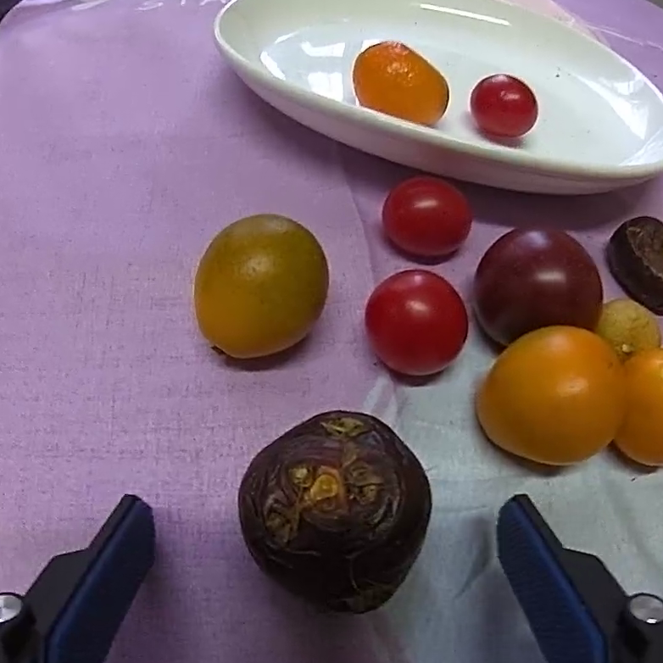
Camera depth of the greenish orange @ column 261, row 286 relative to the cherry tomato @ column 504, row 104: closer.
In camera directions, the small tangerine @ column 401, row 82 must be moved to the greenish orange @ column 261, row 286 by 48 mm to the left, 96 mm down and 58 mm back.
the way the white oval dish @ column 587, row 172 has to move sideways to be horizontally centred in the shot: left.
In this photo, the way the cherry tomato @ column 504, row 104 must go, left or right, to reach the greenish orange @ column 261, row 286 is left.
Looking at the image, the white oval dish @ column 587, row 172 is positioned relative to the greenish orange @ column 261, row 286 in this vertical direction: up.
